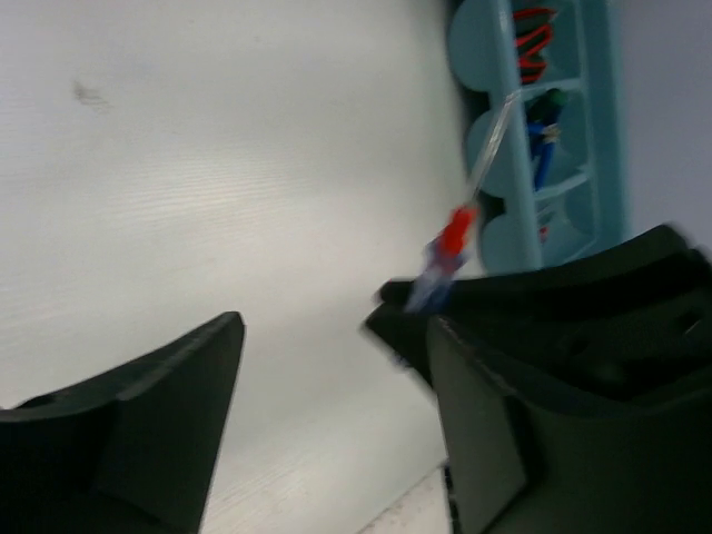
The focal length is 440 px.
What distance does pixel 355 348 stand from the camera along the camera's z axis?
43.2 centimetres

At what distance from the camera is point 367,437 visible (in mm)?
449

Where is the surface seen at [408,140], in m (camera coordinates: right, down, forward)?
(0.061, -0.143, 0.467)

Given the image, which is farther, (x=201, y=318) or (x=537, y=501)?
(x=201, y=318)

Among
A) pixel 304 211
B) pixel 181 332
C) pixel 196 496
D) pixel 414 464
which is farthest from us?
pixel 414 464

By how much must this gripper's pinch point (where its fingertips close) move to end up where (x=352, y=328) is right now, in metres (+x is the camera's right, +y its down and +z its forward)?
(0.006, 0.037, 0.279)

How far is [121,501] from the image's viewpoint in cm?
7.3

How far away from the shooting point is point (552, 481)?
0.061 m

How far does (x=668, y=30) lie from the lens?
0.569m

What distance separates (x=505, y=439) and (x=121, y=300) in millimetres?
284

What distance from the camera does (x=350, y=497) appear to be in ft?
1.438

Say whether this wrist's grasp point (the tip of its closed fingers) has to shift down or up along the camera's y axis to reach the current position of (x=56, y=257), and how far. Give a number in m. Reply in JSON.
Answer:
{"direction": "up", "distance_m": 0.027}

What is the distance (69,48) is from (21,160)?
77 millimetres

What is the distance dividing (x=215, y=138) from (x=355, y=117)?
0.147m

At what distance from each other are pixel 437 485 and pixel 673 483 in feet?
1.799

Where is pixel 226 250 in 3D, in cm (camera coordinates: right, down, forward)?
(-9.8, -1.8, 34.0)

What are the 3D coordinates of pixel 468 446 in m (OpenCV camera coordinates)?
(0.027, 0.040, 0.101)

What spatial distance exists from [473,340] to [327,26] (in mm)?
372

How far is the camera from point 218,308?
33.8 cm

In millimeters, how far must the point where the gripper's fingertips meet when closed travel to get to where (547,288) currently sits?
88

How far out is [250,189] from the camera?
0.351m

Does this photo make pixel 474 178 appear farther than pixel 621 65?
No

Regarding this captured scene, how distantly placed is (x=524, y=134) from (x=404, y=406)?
0.316 meters

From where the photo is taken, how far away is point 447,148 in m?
0.510

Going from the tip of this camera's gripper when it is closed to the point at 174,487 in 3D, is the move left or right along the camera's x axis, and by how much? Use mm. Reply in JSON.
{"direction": "left", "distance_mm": 33}

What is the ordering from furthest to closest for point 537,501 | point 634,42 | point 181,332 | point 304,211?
1. point 634,42
2. point 304,211
3. point 181,332
4. point 537,501

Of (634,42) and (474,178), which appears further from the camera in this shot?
(634,42)
